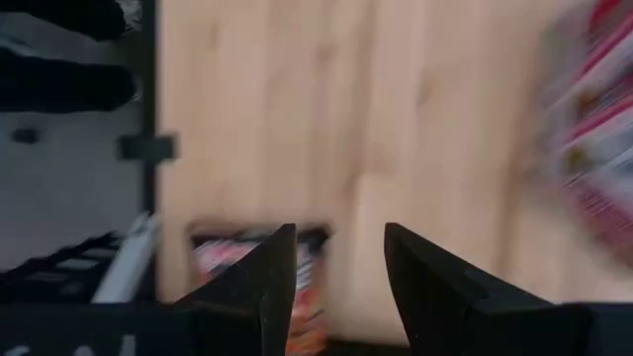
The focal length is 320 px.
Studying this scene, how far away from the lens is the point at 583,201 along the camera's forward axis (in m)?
0.238

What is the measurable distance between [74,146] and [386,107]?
3.608ft

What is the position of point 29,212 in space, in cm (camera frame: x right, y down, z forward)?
(-94.7, 10.4, 105.5)

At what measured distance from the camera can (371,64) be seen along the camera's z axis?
11.03 inches

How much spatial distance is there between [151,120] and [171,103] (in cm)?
2.6

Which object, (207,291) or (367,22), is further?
(367,22)

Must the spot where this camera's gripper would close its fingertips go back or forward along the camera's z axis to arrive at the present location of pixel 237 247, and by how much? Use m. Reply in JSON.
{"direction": "forward", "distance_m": 0.170}

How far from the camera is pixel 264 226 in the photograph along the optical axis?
309 millimetres

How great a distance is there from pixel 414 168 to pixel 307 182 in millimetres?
99

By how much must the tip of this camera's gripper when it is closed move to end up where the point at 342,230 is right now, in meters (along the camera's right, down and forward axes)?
(0.016, 0.029, 0.192)

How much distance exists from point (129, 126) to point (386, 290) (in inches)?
37.67

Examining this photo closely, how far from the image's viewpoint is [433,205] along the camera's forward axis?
0.954ft

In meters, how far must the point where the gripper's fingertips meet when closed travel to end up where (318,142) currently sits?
0.192

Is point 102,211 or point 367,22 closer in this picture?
point 367,22

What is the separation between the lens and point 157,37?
11.65 inches

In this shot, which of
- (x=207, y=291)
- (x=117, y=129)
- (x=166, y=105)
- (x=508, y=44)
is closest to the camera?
(x=207, y=291)

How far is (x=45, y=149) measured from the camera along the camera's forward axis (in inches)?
40.53

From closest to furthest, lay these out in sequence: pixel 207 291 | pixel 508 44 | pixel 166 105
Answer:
pixel 207 291
pixel 508 44
pixel 166 105

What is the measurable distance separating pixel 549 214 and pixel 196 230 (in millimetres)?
319

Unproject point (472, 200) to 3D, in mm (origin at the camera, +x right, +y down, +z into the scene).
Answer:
(142, 18, 287)

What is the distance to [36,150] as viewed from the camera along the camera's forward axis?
103.3cm

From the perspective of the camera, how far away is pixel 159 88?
0.991ft

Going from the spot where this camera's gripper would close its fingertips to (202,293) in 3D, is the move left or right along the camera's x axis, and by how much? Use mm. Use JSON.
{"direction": "left", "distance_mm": 32}

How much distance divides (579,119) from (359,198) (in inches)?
6.94

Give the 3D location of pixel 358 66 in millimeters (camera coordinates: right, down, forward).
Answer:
(39, -100, 281)

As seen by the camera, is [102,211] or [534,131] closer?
[534,131]

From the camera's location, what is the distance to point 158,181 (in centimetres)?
31.4
